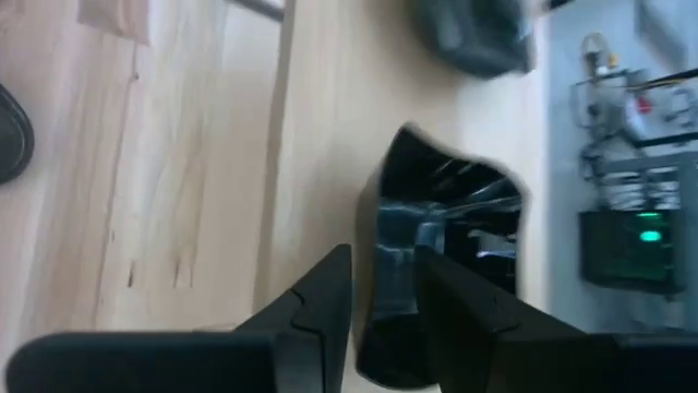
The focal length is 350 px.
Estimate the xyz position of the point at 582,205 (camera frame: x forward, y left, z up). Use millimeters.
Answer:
(2230, -1488, -38)

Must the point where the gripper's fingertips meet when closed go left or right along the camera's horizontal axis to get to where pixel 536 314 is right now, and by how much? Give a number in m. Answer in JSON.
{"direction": "right", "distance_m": 0.024}

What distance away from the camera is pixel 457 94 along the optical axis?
18.6 cm

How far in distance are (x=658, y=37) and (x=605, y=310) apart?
285.5cm

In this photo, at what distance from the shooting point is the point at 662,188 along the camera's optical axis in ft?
6.28

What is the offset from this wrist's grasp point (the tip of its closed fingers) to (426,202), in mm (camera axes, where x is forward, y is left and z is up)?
(29, -20, 17)

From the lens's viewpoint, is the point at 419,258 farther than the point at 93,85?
No

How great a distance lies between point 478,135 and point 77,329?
25.5 centimetres

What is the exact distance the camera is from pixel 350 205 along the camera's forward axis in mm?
143

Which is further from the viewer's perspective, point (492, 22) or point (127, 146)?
point (127, 146)

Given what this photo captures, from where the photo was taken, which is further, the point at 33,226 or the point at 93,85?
the point at 93,85

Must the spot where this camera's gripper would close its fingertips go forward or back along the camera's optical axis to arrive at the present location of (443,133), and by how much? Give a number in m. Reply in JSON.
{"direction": "forward", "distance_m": 0.068}

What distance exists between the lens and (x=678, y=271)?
1.66 metres

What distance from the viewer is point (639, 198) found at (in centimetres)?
199.8

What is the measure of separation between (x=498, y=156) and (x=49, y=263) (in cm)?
26.5

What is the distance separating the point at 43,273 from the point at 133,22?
0.17 meters

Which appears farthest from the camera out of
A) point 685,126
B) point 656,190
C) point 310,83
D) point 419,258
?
point 685,126

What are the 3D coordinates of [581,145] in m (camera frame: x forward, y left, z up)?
(2.316, -1.538, 0.357)

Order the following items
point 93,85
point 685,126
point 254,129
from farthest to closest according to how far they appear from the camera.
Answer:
point 685,126 > point 254,129 > point 93,85

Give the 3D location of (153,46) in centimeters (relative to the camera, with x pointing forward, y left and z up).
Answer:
(23.7, 13.3, 10.4)

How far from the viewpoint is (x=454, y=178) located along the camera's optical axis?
0.14 metres

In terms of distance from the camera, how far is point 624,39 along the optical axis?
2.90 m

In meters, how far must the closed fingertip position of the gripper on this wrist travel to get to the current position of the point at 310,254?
0.03

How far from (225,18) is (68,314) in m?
0.23

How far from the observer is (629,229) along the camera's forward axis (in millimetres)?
1839

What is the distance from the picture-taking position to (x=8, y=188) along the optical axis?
19.1 centimetres

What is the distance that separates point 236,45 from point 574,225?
2398 millimetres
